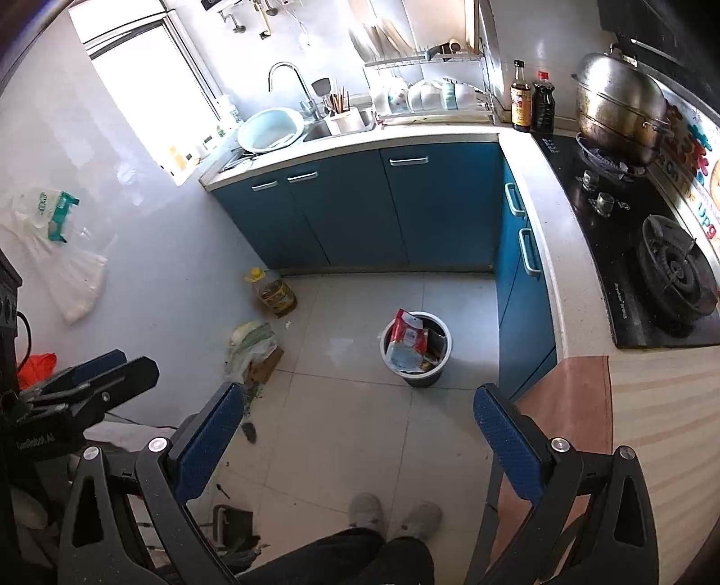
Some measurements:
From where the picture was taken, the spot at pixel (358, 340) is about 130.9 centimetres away.
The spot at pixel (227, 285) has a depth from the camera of 127.7 centimetres.
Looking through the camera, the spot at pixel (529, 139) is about 61.1 centimetres away.
